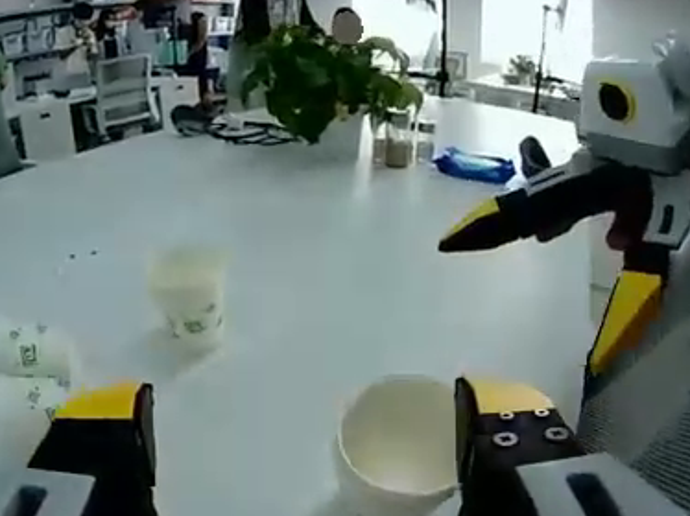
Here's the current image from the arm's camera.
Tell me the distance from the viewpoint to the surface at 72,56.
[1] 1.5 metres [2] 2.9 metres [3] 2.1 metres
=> 2
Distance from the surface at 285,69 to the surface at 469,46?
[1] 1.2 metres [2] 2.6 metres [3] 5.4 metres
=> 3
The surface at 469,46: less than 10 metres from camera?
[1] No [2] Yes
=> 2
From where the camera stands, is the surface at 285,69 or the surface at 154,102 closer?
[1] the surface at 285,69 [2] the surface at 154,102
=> 1
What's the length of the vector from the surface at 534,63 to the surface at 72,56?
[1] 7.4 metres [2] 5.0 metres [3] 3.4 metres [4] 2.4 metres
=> 2
